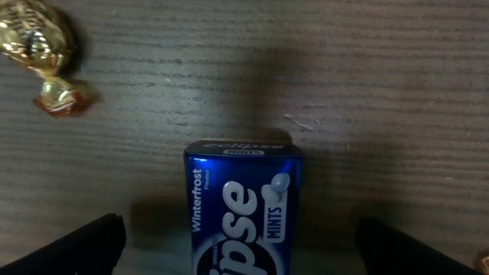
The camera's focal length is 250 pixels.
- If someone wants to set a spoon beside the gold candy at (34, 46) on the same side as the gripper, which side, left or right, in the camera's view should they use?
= right
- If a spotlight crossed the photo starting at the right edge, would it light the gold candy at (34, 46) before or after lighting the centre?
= after
